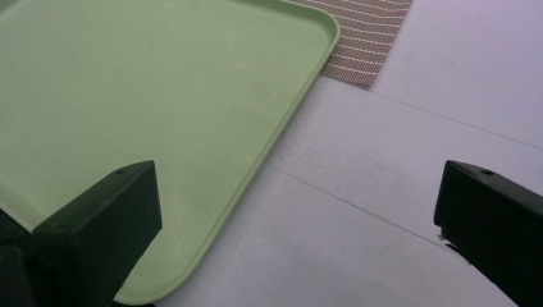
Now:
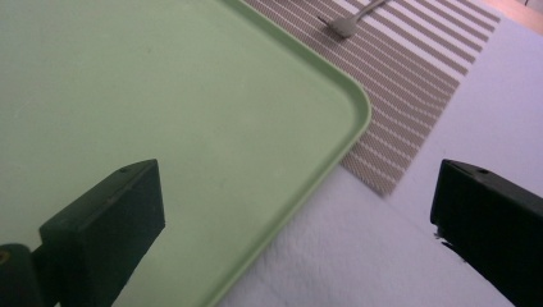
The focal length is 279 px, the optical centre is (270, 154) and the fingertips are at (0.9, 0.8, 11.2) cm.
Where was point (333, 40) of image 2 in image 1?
out of view
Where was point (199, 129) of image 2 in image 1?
[204, 83]
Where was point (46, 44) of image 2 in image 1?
[77, 62]
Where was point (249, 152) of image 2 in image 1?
[247, 87]
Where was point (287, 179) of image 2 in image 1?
[282, 97]
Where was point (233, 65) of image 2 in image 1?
[220, 32]
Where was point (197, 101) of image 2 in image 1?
[198, 65]
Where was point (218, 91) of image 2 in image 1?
[212, 53]
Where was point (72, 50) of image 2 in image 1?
[95, 61]
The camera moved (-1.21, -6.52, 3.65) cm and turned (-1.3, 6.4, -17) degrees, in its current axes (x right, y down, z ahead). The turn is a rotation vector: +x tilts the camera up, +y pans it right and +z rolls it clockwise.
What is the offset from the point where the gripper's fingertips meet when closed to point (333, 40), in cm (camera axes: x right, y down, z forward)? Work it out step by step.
Same point in image 1: out of view, so can't triangulate
Depth ≈ 25.6 cm
Right of the camera = (x - centre x) * depth / focal length = (333 - 270) * 25.6 / 279 = 5.8 cm
Down from the camera = (y - centre y) * depth / focal length = (40 - 154) * 25.6 / 279 = -10.5 cm
Offset = (right, down, depth) - fingertips = (5.8, -10.5, 25.6) - (0.9, 0.8, 11.2) = (4.9, -11.3, 14.4) cm
Between the fingers? no
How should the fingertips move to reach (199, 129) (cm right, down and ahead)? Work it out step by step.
Same point in image 1: (204, 83)
Lens distortion: small
Corrected for the turn = (204, 83) rotated by (1.3, -6.4, 17) degrees = (196, 53)
Shift in y = 53 - 129 = -76 px
Pixels from centre = 53 - 154 = -101 px
Depth = (focal length * move down - pixels from centre * move ahead) / shift = (279 * (-6.52) - (-101) * 3.65) / (-76) = (-1819.08 - (-368.65)) / (-76) = -1450.43 / (-76) = 19.1 cm
Right of the camera = (x - centre x) * depth / focal length = (199 - 270) * 19.1 / 279 = -4.9 cm
Down from the camera = (y - centre y) * depth / focal length = (129 - 154) * 19.1 / 279 = -1.7 cm
Offset = (right, down, depth) - fingertips = (-4.9, -1.7, 19.1) - (0.9, 0.8, 11.2) = (-5.8, -2.5, 7.9) cm
Between the fingers? no
